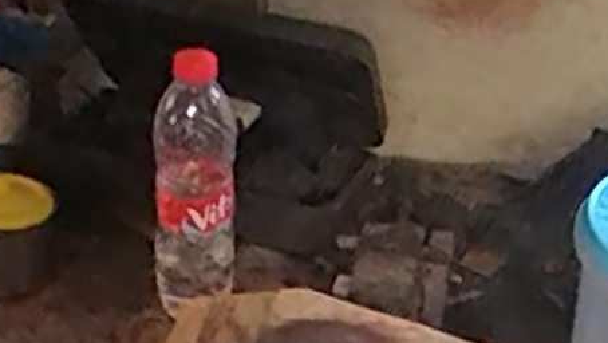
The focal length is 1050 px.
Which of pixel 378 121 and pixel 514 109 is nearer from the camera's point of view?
pixel 378 121

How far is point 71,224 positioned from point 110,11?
0.205 metres

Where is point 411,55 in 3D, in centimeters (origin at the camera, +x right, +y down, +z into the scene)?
(11.4, -12.2, 111.0)

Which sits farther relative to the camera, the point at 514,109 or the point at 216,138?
the point at 514,109

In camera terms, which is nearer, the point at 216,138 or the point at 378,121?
the point at 216,138

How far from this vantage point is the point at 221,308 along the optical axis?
2.547ft

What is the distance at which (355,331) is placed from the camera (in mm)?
753

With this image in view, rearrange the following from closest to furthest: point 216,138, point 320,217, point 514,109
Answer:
point 216,138
point 320,217
point 514,109

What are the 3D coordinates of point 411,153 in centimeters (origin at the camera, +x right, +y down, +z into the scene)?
(12.0, -2.0, 117.4)

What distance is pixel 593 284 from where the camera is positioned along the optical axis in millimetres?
646

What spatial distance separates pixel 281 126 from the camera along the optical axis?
980 millimetres

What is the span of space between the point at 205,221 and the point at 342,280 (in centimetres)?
13.8

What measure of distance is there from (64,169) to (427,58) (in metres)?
0.388

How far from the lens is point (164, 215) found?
32.16 inches

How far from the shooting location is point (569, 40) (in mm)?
1073

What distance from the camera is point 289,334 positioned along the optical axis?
74.9 cm

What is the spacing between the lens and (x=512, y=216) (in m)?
0.993

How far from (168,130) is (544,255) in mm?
353

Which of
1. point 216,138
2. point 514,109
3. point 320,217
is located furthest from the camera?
point 514,109

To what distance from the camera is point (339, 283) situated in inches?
34.81

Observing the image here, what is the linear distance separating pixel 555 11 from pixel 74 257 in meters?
0.525

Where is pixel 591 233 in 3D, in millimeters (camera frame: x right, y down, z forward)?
(177, 38, 638)
